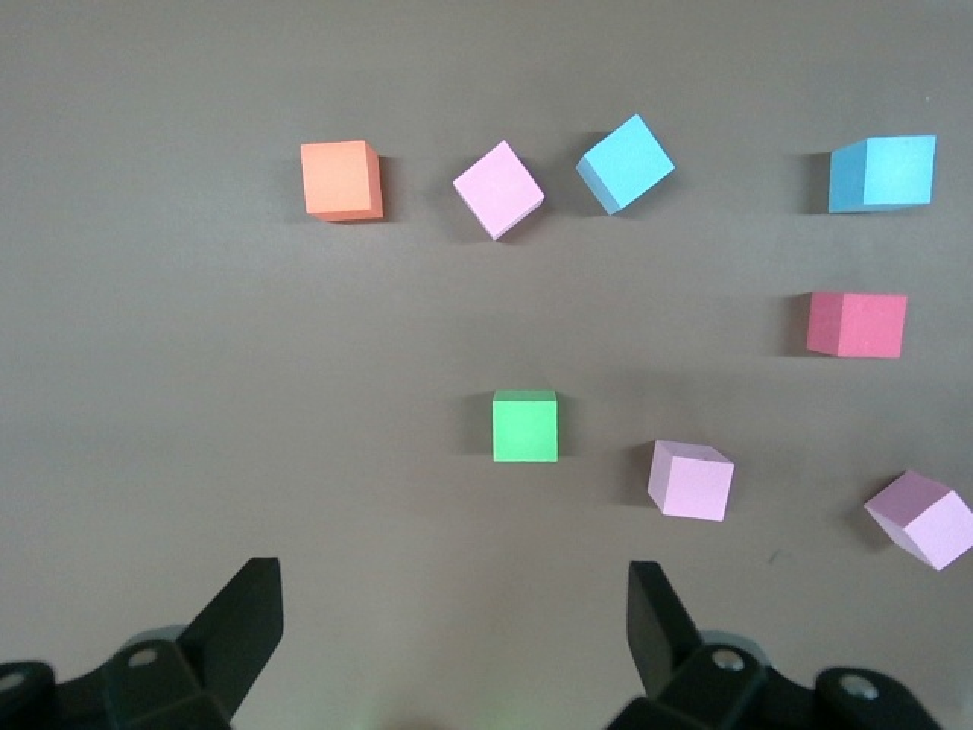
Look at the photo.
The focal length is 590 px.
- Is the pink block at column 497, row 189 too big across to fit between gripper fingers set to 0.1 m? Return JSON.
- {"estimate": false}
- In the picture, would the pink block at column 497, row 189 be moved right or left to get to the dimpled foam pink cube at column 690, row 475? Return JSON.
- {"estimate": "right"}
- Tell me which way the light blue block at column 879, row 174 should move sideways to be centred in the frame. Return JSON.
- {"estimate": "left"}
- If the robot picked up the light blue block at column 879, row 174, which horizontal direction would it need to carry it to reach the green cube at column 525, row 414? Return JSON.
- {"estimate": "left"}
